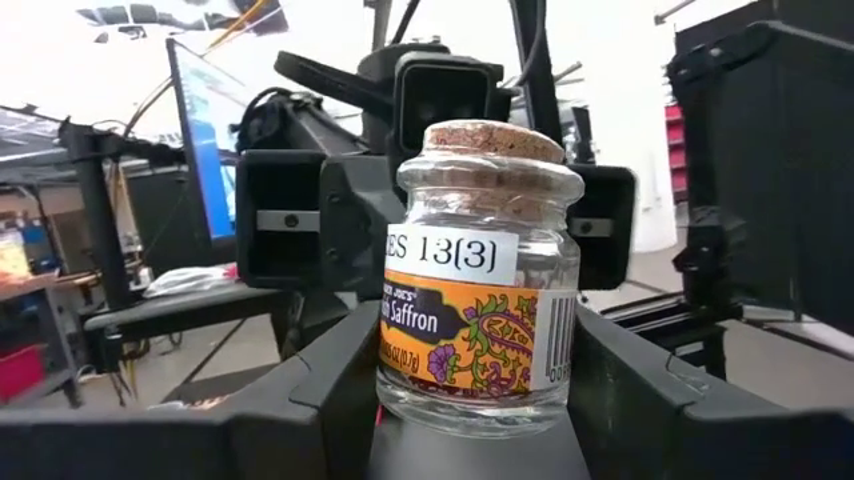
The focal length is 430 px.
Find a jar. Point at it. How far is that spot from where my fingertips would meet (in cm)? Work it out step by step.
Where the fingertips would meet: at (470, 319), depth ≈ 11.0 cm
Jar: at (482, 251), depth ≈ 7.6 cm
Forward = object depth − fingertip depth = 7.6 − 11.0 = -3.4 cm
Right of the fingertips ≈ -0.1 cm
Down from the fingertips ≈ -1.8 cm
Straight-line distance = √(forward² + right² + down²) = √((-3.4)² + (-0.1)² + (-1.8)²) = 3.8 cm
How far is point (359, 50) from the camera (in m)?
3.56
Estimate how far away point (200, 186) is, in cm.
87.3
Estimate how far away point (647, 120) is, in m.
3.79
